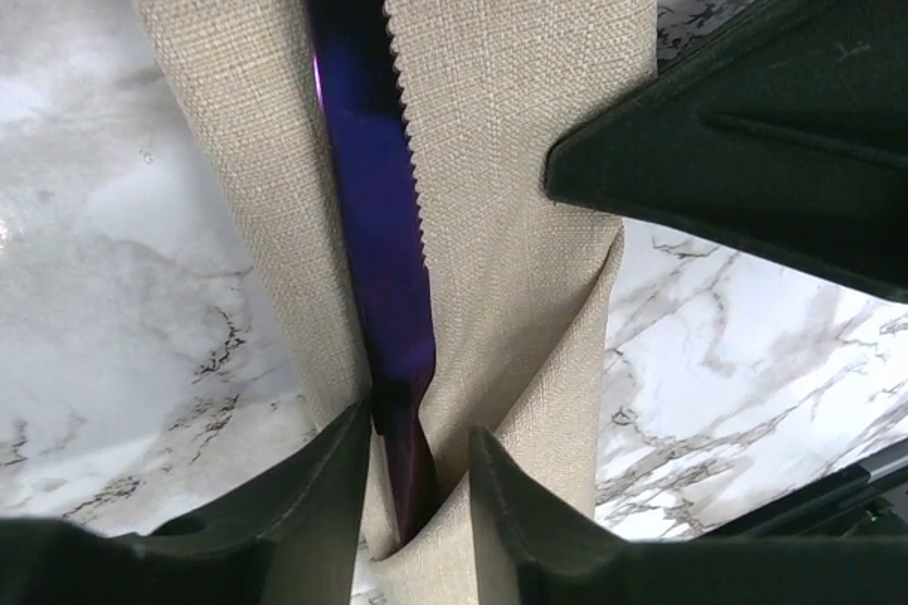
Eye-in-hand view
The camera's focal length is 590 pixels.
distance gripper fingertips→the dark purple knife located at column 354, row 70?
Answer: about 8.5 centimetres
